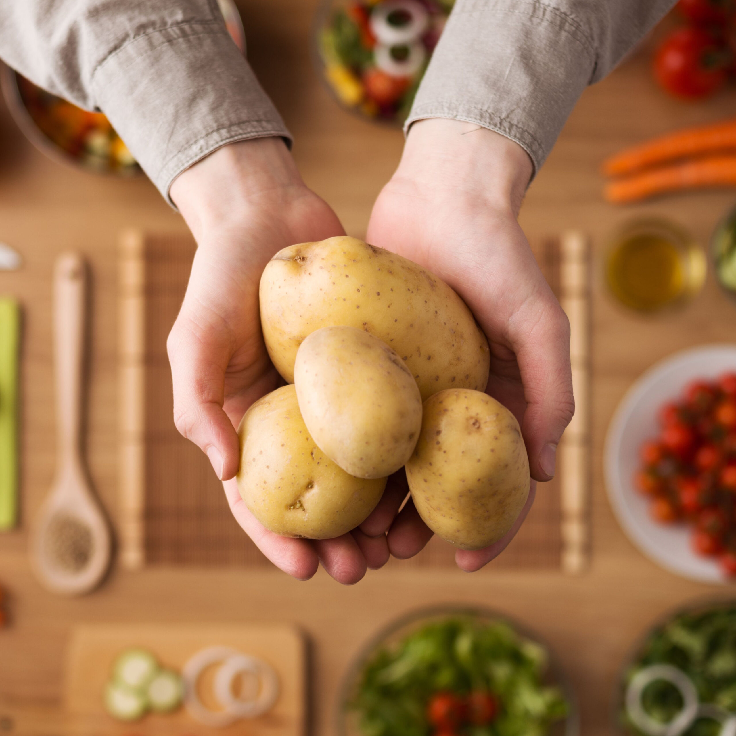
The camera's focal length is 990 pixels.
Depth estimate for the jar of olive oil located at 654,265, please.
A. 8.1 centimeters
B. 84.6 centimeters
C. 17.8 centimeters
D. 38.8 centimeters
B. 84.6 centimeters
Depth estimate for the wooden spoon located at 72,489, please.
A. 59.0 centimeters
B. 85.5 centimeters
B. 85.5 centimeters
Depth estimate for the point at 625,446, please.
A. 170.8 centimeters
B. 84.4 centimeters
B. 84.4 centimeters
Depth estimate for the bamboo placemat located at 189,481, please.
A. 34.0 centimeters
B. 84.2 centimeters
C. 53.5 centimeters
B. 84.2 centimeters
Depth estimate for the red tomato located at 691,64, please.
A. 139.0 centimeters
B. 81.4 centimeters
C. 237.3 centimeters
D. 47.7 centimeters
B. 81.4 centimeters
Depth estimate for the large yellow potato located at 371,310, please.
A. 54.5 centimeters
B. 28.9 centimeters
A. 54.5 centimeters
